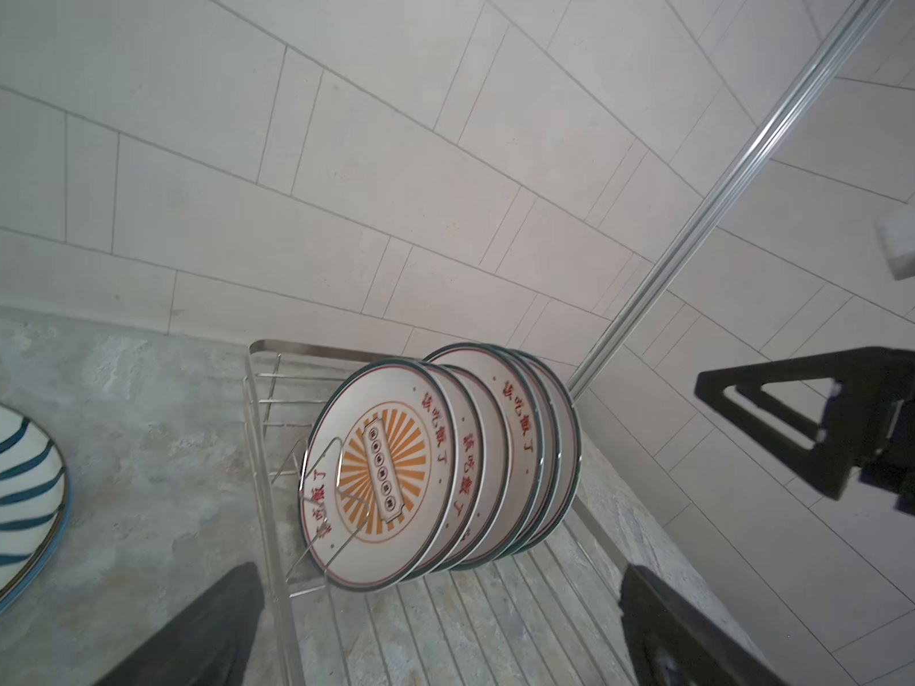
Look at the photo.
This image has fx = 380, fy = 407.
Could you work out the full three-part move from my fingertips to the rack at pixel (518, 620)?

84 millimetres right, then 311 millimetres down, then 182 millimetres forward

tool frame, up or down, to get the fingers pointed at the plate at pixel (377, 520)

down

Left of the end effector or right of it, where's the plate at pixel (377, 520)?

left

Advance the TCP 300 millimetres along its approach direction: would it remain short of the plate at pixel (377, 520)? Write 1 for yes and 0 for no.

0

